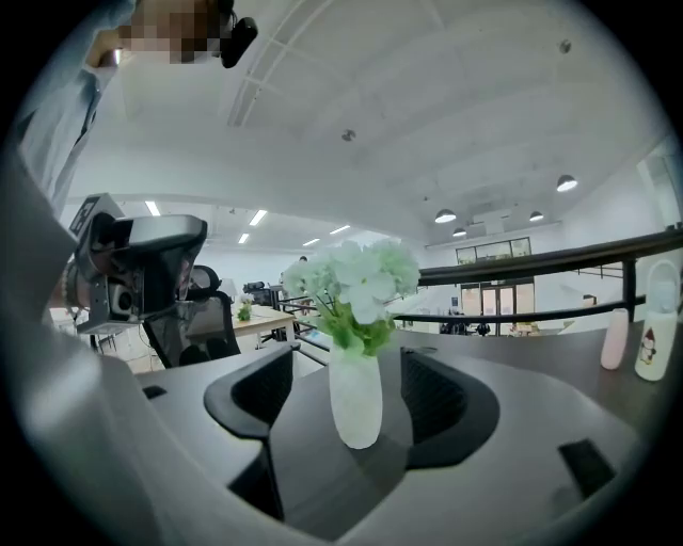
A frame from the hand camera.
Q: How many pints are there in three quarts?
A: There are six pints in three quarts.
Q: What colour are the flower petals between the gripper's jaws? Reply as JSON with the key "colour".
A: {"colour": "white"}
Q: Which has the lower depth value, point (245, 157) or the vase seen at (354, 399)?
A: The vase seen at (354, 399)
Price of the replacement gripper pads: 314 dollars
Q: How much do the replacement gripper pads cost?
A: The replacement gripper pads cost 314 dollars.
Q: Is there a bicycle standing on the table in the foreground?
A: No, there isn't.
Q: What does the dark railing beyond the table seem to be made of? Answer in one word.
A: Metal
